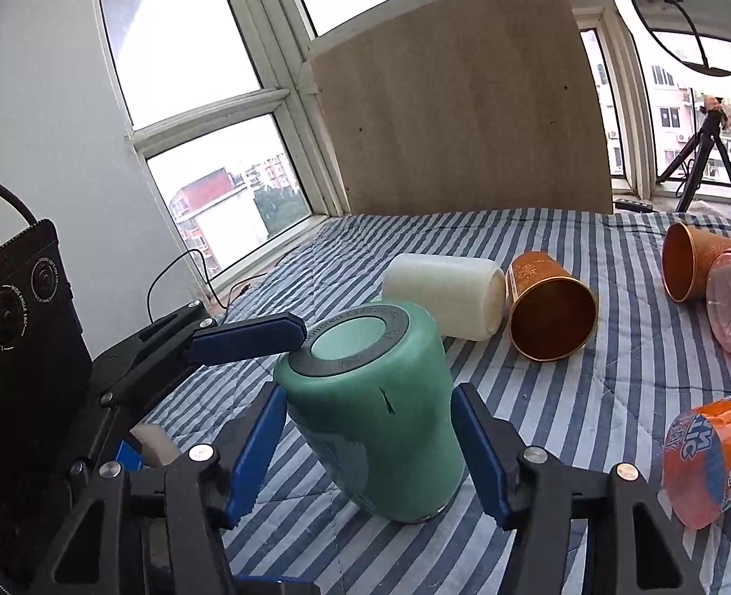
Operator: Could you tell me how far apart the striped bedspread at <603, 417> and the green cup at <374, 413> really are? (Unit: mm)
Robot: 171 mm
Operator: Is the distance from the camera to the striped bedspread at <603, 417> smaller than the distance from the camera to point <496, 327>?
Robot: yes
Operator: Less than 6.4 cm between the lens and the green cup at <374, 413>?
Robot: no
